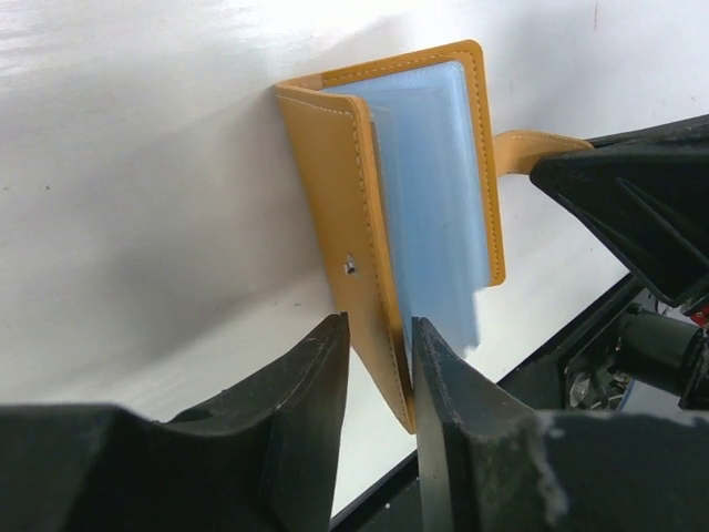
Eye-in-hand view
Could you figure out which of the small metal snap stud at (349, 265) and the spot at pixel (330, 375) is farther away?
the small metal snap stud at (349, 265)
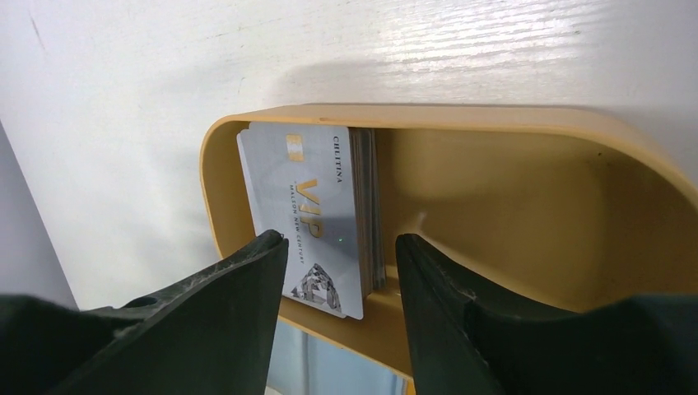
Could you figure out which of the orange oval tray at (494, 120) and the credit cards at (309, 197) is farther away?
the credit cards
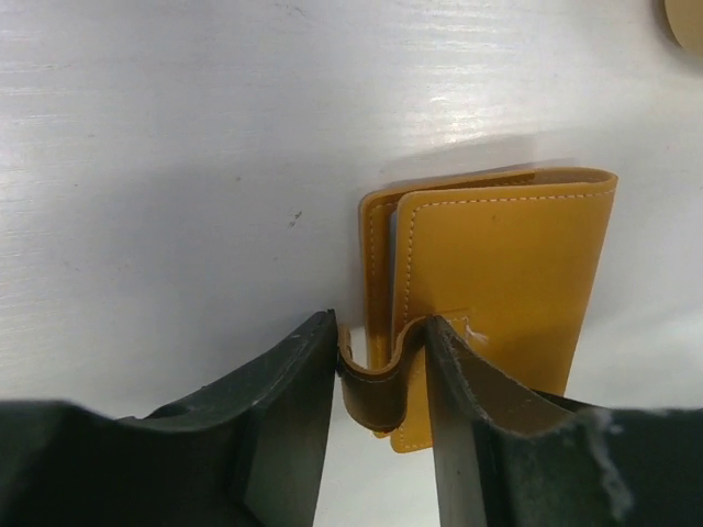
Could you figure out which of the spot at pixel (668, 392) and the tan-orange card holder at (508, 275) is farther away?
the spot at pixel (668, 392)
